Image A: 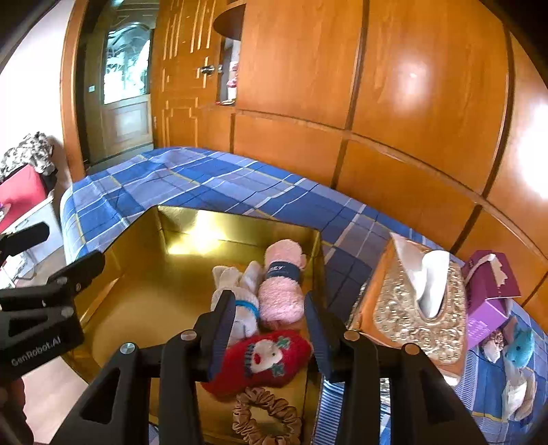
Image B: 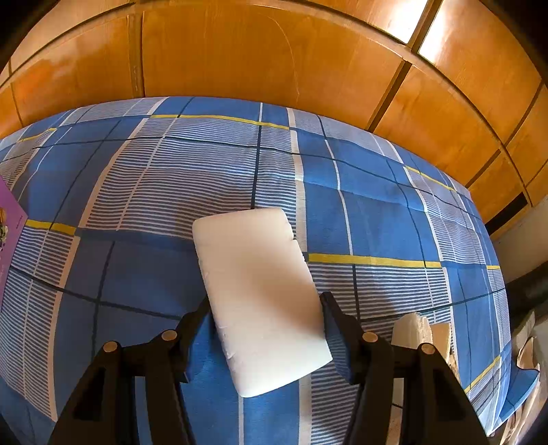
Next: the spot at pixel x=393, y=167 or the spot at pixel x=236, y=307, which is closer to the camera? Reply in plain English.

Should be the spot at pixel x=236, y=307.

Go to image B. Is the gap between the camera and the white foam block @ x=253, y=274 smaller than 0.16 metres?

Yes

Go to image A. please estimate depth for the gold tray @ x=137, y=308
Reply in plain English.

0.222 metres from the camera.

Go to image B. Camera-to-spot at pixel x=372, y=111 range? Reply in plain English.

Around 0.268 metres.

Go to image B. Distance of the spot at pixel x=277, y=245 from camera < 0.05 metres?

No

